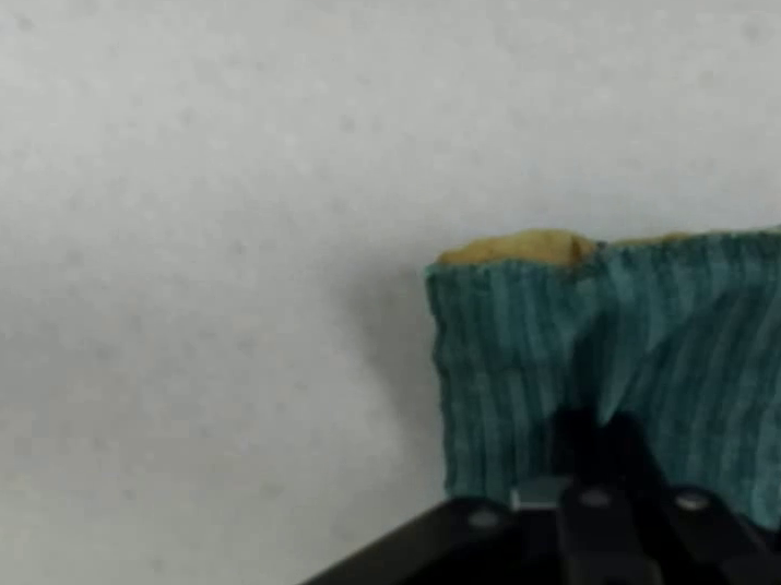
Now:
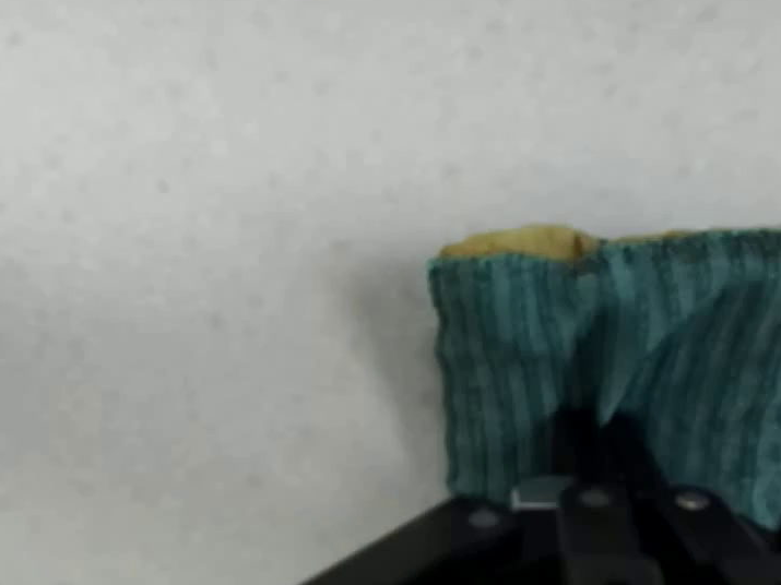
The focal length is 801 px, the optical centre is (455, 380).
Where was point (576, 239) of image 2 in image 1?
moved
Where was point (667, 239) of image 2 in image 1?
moved
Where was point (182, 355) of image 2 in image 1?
out of view
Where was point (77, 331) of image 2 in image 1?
[28, 581]
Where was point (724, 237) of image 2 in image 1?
moved
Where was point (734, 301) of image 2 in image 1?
moved
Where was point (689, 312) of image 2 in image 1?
moved
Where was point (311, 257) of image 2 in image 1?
[246, 503]
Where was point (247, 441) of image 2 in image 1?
out of view
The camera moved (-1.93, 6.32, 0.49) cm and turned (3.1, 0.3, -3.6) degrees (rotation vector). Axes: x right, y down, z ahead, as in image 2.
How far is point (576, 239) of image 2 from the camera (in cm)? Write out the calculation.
Match in image 1: it moved, so can't triangulate
Estimated depth ≈ 16.1 cm
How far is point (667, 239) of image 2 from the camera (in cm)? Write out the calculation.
Match in image 1: it moved, so can't triangulate
Estimated depth ≈ 15.2 cm
